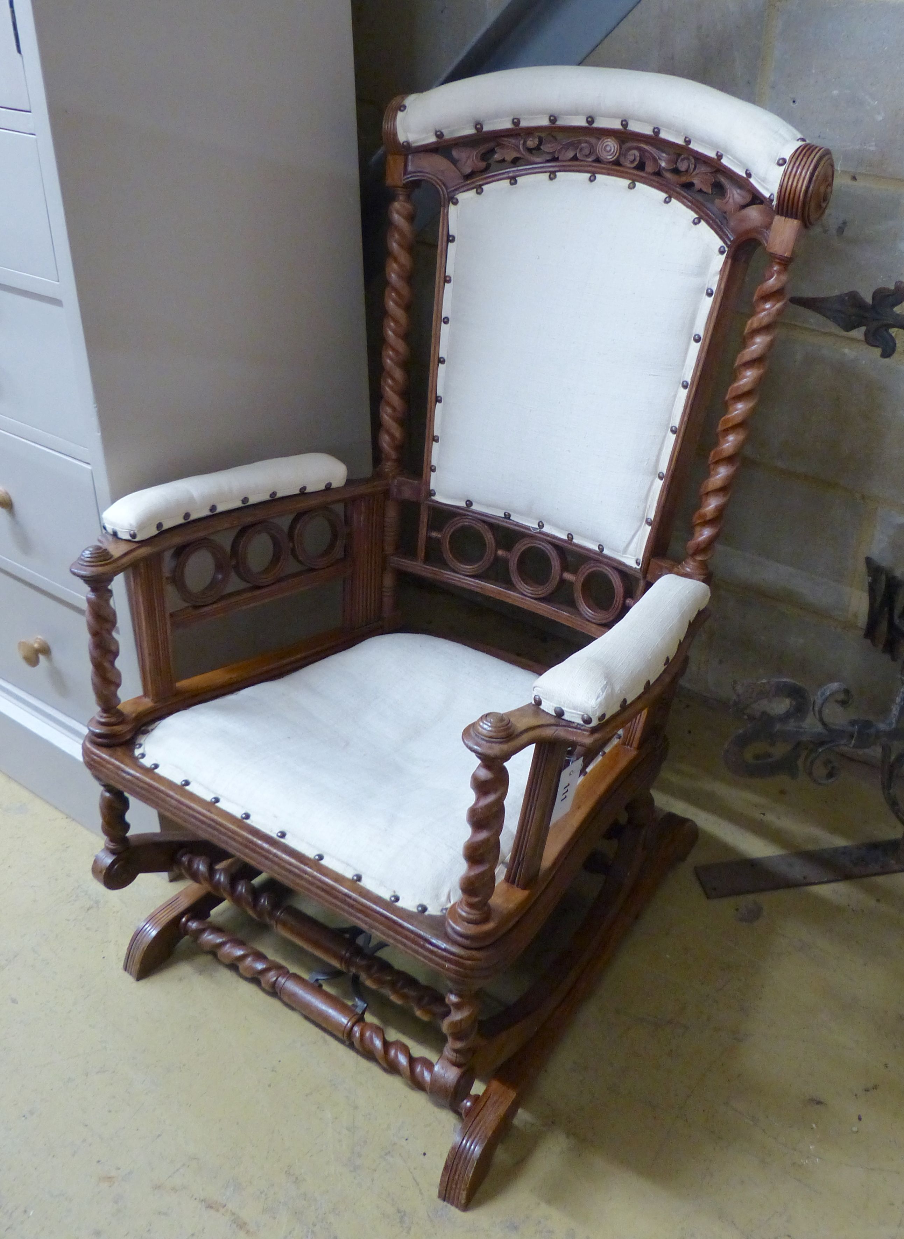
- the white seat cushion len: 0.5 m
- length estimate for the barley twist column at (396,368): 0.6 m
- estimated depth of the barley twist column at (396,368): 1.8 m
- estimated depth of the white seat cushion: 1.6 m
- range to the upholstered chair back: 1.7 m
